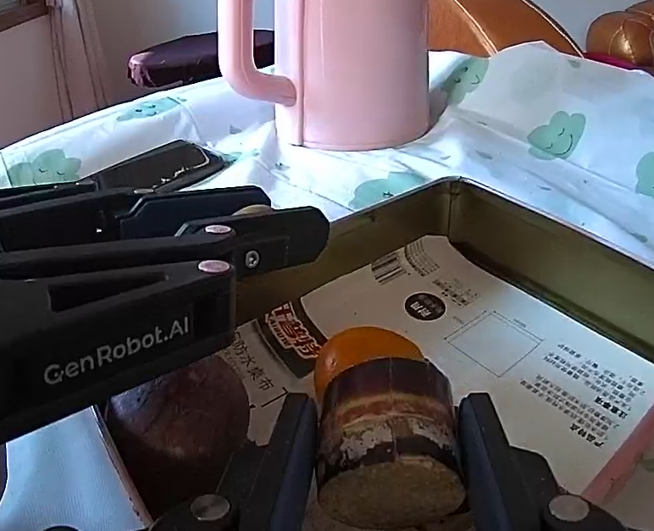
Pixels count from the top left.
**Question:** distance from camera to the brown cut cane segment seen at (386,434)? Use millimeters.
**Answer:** 103 mm

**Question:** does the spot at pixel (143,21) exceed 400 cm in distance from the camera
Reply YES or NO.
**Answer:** NO

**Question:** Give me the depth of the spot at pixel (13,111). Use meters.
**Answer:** 1.54 m

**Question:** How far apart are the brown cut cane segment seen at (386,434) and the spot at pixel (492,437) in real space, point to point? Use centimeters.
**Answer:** 2 cm

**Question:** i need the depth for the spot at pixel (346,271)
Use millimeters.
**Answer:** 244 mm

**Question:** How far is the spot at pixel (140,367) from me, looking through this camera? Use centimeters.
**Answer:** 9 cm

